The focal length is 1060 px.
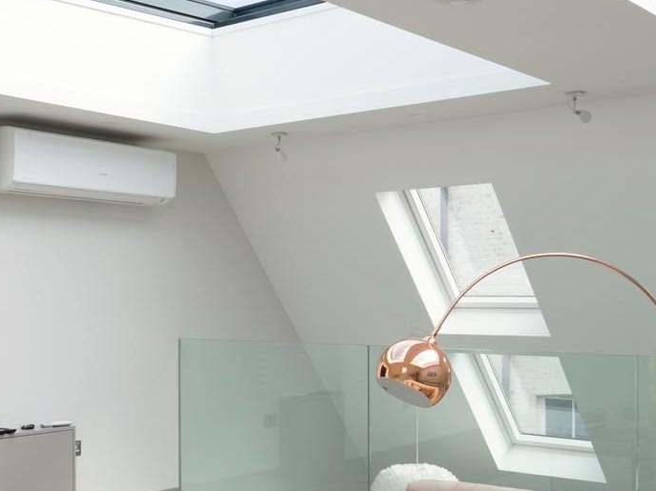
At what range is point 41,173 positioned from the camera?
593 cm

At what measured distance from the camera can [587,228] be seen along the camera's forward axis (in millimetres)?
6434

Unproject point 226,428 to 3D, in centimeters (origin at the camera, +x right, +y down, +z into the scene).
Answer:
(-63, 112, 649)

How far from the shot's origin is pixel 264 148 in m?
7.10

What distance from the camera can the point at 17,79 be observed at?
5.31 m

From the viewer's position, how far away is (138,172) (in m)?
6.54

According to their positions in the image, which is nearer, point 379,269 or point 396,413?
point 396,413

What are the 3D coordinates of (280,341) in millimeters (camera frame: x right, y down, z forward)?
(-381, 742, 8207)

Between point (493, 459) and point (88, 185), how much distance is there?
2763mm

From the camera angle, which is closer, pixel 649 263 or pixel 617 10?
pixel 617 10

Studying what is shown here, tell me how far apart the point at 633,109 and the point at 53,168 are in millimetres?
3169

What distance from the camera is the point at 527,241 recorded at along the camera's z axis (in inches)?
266

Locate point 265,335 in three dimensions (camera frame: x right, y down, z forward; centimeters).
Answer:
(-49, 69, 820)

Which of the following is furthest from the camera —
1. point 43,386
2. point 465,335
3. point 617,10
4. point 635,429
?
point 465,335

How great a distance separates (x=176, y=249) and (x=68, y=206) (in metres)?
1.02

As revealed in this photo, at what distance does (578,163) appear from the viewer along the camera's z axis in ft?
20.1

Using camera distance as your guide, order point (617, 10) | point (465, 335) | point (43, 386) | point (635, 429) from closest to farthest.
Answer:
point (617, 10) → point (635, 429) → point (43, 386) → point (465, 335)

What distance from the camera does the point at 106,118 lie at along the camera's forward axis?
593cm

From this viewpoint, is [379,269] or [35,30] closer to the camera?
[35,30]

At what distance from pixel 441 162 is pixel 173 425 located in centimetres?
258

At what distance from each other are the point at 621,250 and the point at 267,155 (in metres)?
2.31

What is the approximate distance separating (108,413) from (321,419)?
1.57 metres

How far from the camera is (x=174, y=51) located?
6249mm
